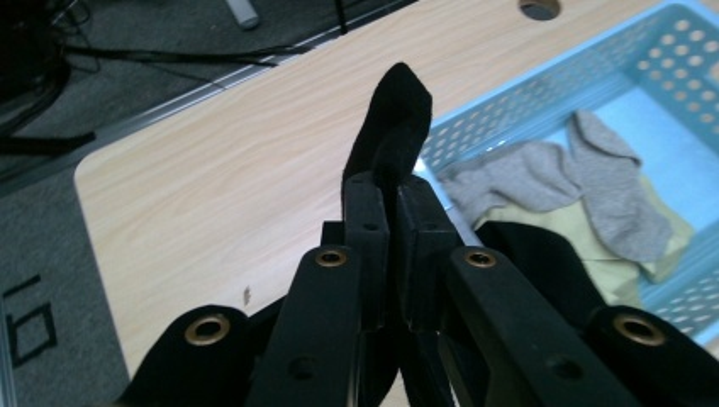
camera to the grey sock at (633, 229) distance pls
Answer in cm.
About 30.2 centimetres.
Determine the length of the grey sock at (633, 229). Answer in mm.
Estimated 145 millimetres.
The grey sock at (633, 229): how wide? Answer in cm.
5.0 centimetres, roughly.
